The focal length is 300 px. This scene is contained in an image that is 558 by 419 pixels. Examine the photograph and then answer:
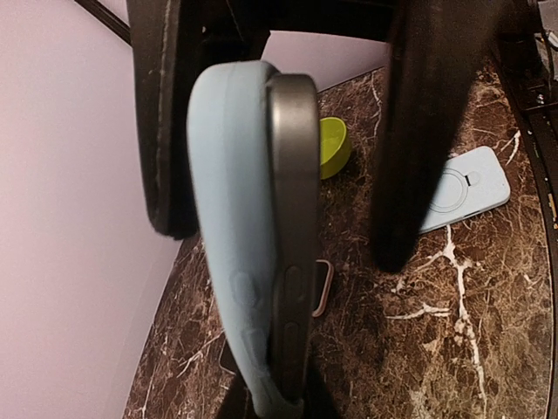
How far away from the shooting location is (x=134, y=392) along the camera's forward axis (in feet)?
1.714

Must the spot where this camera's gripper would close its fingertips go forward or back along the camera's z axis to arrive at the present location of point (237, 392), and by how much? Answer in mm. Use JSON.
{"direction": "back", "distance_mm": 27}

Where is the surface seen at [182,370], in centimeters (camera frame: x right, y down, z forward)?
(-15.9, 28.3, 46.4)

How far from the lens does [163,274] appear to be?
69.8 cm

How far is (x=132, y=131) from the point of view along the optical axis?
0.687m

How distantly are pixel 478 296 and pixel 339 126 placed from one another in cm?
32.4

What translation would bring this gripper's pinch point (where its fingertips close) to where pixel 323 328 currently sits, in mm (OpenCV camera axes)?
(61, 89, 249)

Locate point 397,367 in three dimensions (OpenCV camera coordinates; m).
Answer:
(0.127, 0.158, 0.258)

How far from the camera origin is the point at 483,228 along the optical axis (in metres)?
0.267

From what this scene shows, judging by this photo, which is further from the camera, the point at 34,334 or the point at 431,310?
the point at 34,334

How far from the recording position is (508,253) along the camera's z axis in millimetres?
234

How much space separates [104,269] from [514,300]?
28.24 inches

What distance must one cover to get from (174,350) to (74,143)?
502 mm

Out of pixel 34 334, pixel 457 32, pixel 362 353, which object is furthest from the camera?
pixel 34 334

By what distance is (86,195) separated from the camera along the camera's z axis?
1.918 feet

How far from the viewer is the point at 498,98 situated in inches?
12.60

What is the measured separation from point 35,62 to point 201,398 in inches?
31.25

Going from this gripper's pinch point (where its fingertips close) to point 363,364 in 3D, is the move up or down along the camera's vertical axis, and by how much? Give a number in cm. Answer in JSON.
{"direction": "down", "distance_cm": 11.1}

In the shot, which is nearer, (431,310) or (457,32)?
(457,32)

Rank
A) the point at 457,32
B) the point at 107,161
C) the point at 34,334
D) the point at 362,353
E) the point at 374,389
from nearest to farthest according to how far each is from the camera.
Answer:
the point at 457,32, the point at 374,389, the point at 362,353, the point at 34,334, the point at 107,161

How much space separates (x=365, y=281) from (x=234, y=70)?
1.106 feet

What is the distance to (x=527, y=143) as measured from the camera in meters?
0.265

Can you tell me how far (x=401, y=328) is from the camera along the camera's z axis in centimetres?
27.8

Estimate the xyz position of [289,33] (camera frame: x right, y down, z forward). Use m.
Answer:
(0.039, -0.406, 0.606)

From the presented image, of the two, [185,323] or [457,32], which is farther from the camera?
[185,323]

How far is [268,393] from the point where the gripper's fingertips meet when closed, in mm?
40

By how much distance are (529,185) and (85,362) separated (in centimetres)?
82.8
